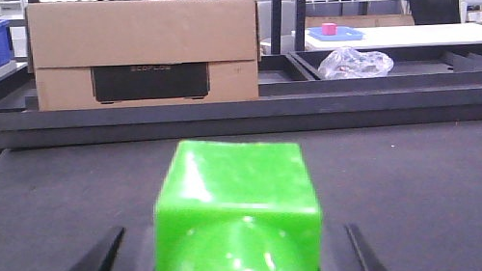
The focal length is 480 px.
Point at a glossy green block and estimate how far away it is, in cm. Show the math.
Location: (237, 202)
Edge pixels: (154, 257), (319, 257)
Size in the image = 319 - 154 = 165 px
Real size ≈ 3.1 cm
Depth = focal length * real size / size in the image = 480 * 3.1 / 165 = 9.0 cm
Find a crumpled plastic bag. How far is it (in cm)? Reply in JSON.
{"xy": [355, 62], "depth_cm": 174.1}
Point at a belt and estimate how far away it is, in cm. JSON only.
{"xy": [430, 202], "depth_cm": 74.4}
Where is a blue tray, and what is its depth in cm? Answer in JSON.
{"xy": [349, 34], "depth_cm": 235.5}
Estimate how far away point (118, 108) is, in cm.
97.1
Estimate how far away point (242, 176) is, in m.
0.101
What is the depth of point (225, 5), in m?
0.955
